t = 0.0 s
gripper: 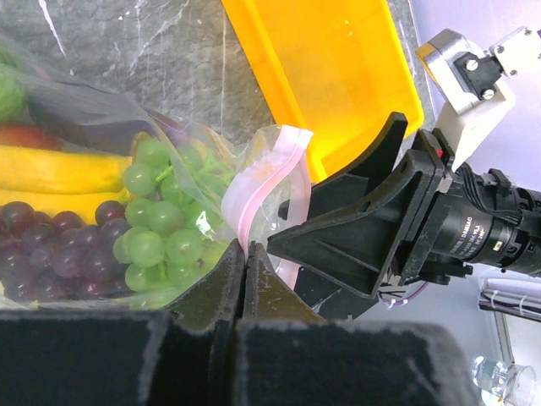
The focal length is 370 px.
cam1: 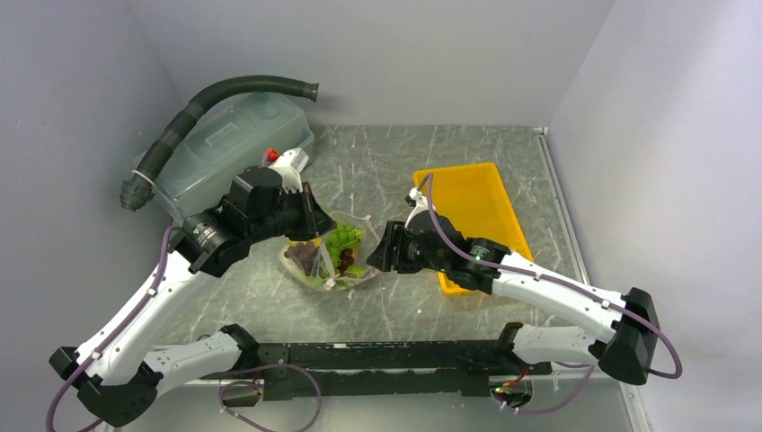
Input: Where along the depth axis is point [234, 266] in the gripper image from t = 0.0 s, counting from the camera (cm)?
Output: 11
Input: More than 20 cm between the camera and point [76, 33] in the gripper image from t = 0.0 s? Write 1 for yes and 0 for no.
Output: 1
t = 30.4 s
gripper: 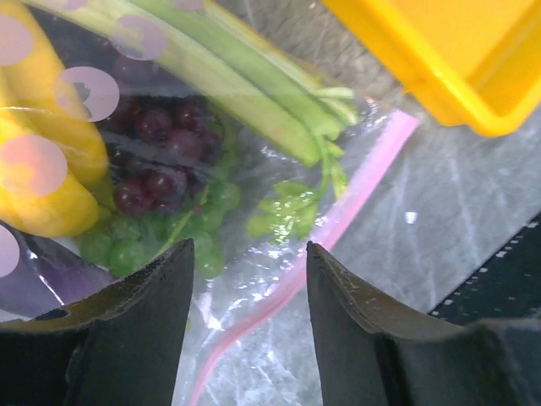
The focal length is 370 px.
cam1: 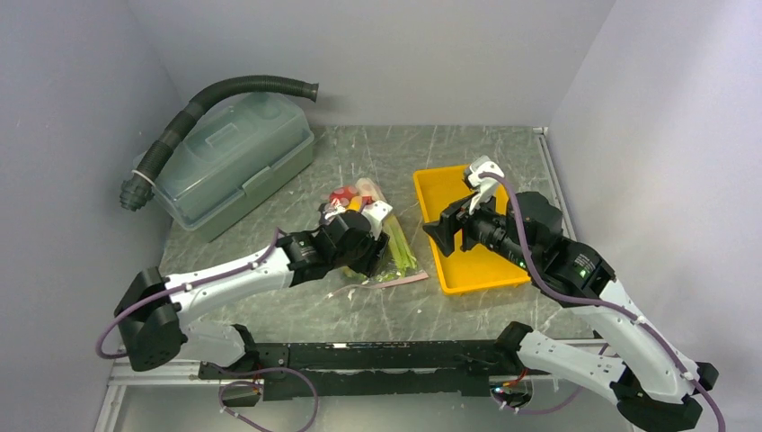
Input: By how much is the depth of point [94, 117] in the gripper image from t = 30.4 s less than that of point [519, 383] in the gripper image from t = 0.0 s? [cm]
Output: 61
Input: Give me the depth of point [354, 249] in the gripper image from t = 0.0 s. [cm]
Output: 24
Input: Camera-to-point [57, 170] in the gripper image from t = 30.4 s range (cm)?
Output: 16
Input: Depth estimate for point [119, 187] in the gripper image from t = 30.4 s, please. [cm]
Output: 20
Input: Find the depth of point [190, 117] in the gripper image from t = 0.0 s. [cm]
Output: 44
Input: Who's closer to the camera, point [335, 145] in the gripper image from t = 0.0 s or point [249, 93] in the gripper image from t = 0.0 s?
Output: point [249, 93] in the gripper image from t = 0.0 s
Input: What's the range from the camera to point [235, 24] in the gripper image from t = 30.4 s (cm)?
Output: 20
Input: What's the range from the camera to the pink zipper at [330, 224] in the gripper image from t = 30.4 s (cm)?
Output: 23
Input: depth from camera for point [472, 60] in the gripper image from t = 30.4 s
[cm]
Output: 30
